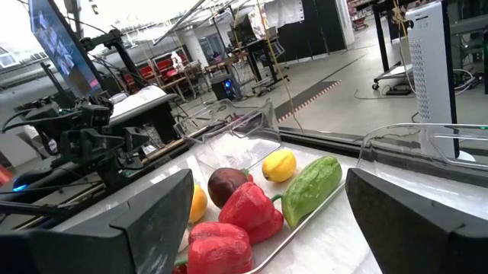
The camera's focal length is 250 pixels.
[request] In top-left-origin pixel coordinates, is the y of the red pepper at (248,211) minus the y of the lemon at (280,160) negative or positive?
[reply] Positive.
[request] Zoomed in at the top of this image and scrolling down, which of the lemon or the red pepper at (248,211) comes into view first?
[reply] The lemon.
